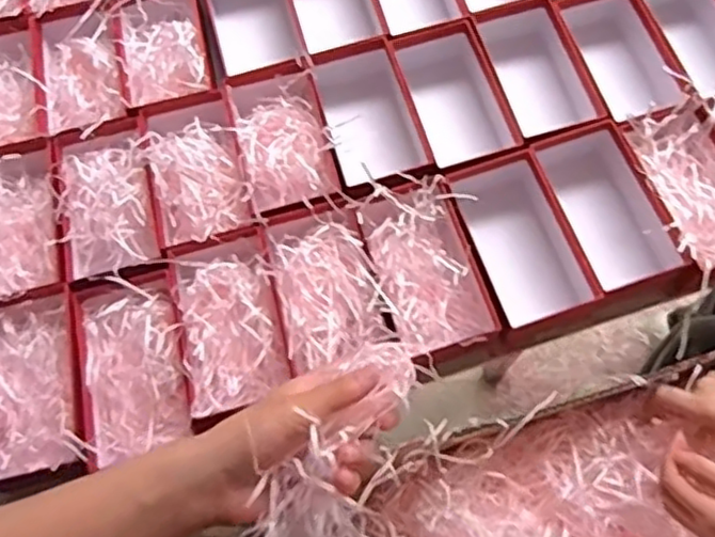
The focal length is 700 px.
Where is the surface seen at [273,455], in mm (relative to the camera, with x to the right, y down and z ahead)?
(-45, 100, 393)

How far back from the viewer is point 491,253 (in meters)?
0.69

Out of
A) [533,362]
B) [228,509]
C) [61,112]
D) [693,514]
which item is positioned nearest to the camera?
[228,509]

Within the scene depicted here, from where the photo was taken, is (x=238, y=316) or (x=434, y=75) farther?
(x=434, y=75)

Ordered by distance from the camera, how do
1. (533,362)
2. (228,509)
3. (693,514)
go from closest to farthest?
1. (228,509)
2. (693,514)
3. (533,362)

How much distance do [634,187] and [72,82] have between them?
586 mm

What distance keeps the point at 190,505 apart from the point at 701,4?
72.7cm

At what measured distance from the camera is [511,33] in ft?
2.50

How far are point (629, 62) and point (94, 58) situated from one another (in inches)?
22.91

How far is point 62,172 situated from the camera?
0.69 m

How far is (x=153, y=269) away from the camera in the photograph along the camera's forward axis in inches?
25.53

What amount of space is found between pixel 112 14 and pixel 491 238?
1.551ft

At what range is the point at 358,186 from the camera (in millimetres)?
655

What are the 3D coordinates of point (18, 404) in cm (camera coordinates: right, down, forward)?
(-29.2, 11.5, 62.9)

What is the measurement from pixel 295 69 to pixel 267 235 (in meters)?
0.19

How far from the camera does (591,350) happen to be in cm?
138.3

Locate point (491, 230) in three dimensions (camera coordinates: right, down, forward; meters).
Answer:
(0.133, -0.039, 0.693)

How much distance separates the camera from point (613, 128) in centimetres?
65.8

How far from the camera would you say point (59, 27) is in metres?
0.76

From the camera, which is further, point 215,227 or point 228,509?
point 215,227

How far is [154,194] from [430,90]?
0.31 meters

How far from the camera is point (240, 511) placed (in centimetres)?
39.5

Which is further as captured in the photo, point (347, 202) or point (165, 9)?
point (165, 9)
